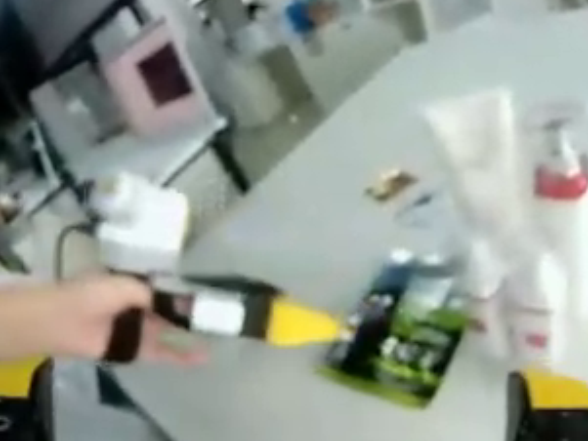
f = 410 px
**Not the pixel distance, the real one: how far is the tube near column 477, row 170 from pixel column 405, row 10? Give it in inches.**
approx 101.0 in

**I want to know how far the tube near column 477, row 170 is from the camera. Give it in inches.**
Around 9.9 in.

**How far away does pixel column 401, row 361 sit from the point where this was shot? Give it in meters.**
It's roughly 0.320 m from the lens.

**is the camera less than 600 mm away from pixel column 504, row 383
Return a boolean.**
true

